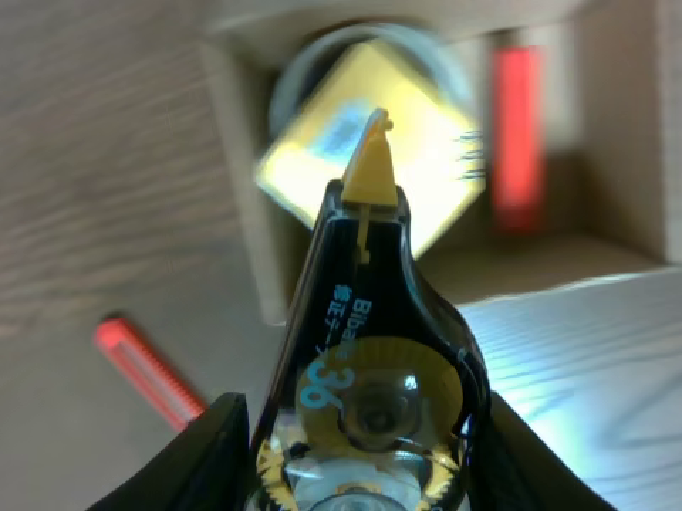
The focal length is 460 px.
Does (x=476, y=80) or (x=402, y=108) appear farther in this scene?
(x=476, y=80)

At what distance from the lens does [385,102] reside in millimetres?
196

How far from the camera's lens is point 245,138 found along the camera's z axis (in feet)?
0.690

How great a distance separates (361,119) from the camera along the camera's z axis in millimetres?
198

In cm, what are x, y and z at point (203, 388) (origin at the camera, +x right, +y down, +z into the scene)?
(-10.3, 10.0, 34.9)

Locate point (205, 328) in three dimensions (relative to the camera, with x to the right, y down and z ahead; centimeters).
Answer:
(-9.9, 5.3, 33.9)

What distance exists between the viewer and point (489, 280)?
0.237 m

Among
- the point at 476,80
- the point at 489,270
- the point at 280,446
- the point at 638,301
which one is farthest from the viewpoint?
the point at 638,301

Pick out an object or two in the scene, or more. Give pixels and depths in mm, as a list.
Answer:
- held tape dispenser (368, 354): 72 mm
- box (240, 169): 214 mm

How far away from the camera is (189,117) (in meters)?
0.309

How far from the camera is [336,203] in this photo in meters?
0.070

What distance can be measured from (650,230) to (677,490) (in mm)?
237

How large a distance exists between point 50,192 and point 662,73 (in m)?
0.373

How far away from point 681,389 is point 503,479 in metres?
0.336

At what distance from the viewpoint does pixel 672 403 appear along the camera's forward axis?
317 millimetres

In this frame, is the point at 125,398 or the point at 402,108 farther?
the point at 125,398

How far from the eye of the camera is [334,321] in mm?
71

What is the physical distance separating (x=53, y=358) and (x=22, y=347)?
0.085ft
